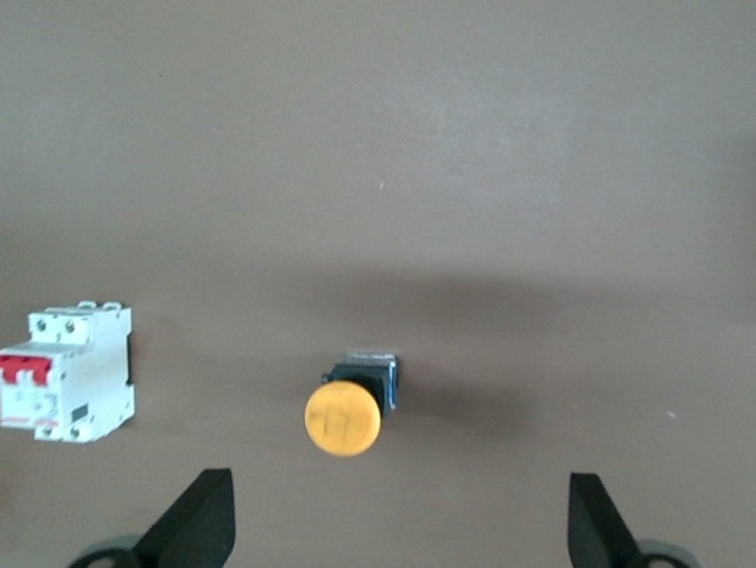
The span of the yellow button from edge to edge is 4 cm.
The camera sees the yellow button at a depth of 29 cm.
